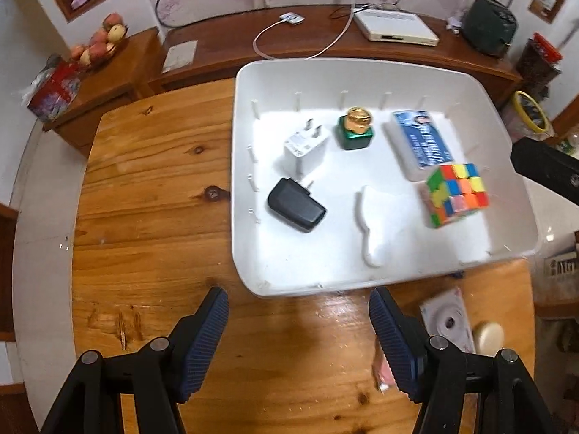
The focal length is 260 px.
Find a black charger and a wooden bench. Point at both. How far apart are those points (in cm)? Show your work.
Black charger: pixel (296, 204), depth ~ 25.6 cm
Wooden bench: pixel (148, 216), depth ~ 27.8 cm
Offset across the image ~ 18.0 cm
Depth offset = 27.8 - 25.6 = 2.2 cm
Distance = sqrt(offset across the image**2 + depth offset**2) = sqrt(18.0**2 + 2.2**2) = 18.1 cm
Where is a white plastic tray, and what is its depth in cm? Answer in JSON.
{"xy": [506, 179], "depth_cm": 22.9}
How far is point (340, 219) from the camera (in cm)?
27.5
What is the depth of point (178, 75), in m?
0.743
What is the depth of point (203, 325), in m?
0.086
